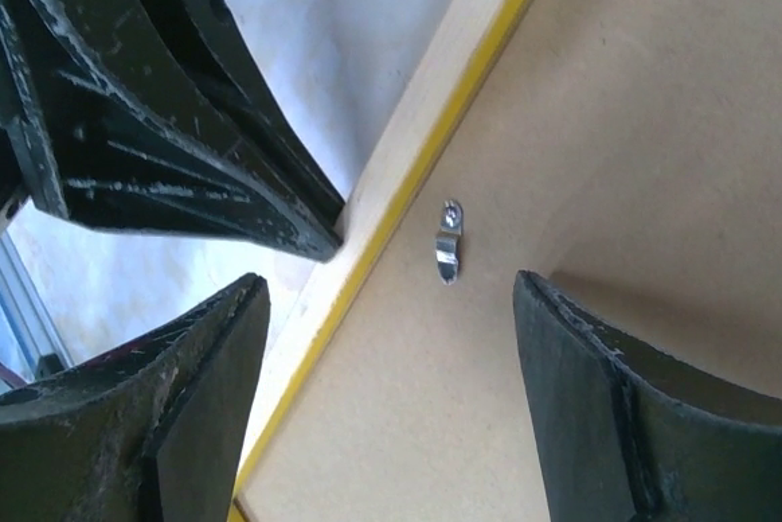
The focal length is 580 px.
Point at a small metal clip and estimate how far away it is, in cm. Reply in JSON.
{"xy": [450, 215], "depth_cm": 17.2}
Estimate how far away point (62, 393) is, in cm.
7.4
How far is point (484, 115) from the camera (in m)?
0.16
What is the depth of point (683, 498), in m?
0.06
